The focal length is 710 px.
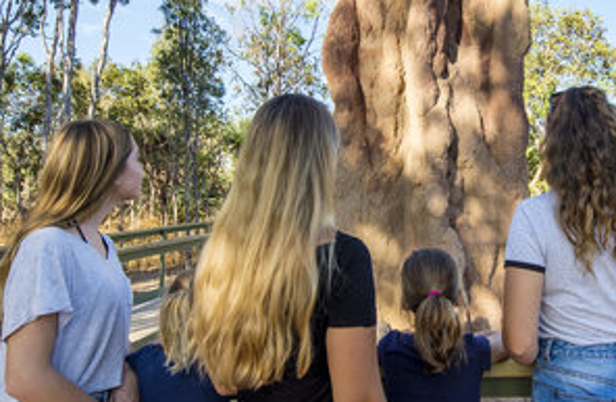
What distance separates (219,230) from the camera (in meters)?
1.43

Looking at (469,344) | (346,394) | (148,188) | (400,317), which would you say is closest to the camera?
(346,394)

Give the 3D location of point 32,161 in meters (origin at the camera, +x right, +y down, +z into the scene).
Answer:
(-9.06, -1.42, 26.05)

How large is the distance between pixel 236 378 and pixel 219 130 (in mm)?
25904

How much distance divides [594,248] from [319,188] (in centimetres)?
71

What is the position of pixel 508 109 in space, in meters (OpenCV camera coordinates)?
(1.79, -0.81, 6.07)

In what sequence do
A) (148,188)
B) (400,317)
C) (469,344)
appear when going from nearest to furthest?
(469,344)
(400,317)
(148,188)

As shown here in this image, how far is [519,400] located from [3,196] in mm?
26229

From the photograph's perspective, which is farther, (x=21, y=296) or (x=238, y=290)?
(x=21, y=296)

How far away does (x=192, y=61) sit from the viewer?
21069mm

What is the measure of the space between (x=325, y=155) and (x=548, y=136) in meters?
0.63

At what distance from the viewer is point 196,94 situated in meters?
22.2

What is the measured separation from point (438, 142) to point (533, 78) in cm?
1845

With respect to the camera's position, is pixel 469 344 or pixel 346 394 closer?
pixel 346 394

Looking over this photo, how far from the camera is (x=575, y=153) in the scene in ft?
5.32

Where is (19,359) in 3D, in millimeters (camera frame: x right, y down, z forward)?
(-555, 309, 1558)

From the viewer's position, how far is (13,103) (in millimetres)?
25050

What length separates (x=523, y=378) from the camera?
1646mm

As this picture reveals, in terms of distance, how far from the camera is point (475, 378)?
1716 millimetres

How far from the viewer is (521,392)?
5.46 ft

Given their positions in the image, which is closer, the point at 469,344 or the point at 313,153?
the point at 313,153

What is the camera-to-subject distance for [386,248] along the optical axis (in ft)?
19.9

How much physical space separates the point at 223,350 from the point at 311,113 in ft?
1.56
